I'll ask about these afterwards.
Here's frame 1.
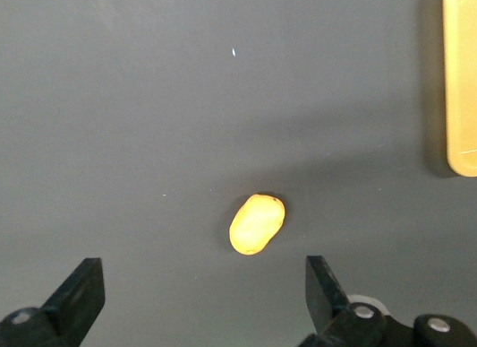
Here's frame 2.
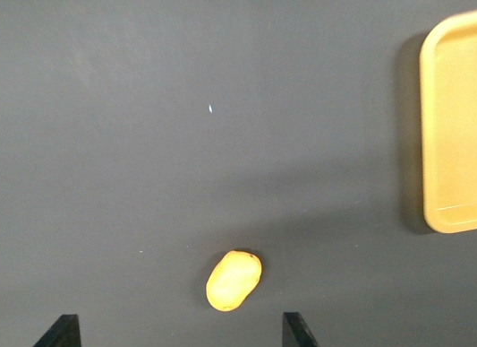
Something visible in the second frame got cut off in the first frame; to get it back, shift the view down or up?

up

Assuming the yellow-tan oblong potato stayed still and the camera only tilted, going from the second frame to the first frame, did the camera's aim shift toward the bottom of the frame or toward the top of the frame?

toward the bottom of the frame

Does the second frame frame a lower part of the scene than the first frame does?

no

